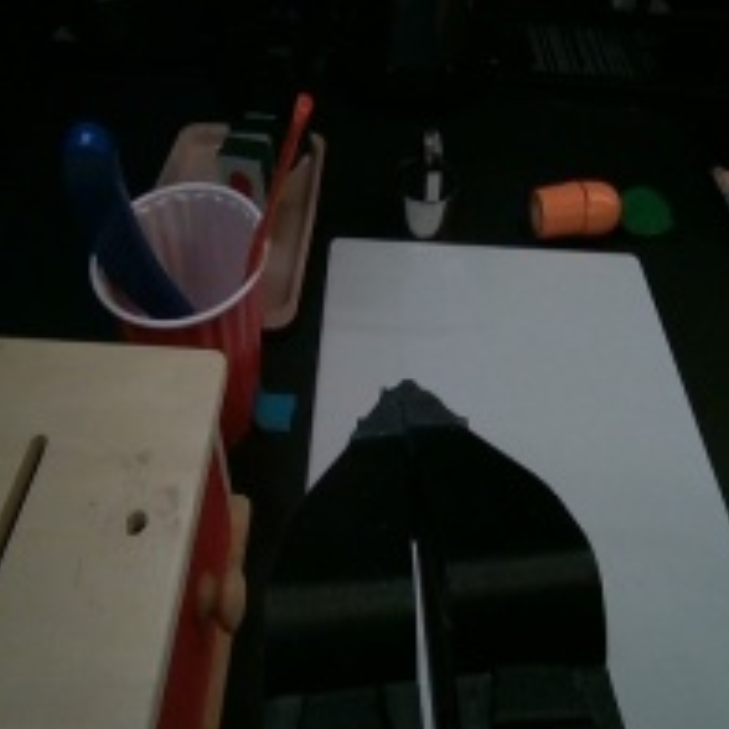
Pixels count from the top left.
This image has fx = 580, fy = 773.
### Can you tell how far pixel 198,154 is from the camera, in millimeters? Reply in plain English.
Pixel 198,154 lies at roughly 559 mm from the camera.

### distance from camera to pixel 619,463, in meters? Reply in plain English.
The distance from the camera to pixel 619,463 is 0.369 m.

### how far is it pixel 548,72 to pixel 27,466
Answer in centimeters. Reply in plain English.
Measured point to point, pixel 548,72 and pixel 27,466 are 59.0 cm apart.

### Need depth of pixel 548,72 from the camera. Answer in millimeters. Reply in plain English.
From where the picture was taken, pixel 548,72 is about 630 mm away.

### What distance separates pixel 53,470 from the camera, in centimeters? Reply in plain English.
The estimated depth of pixel 53,470 from the camera is 24.2 cm.

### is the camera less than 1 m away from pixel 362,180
Yes.

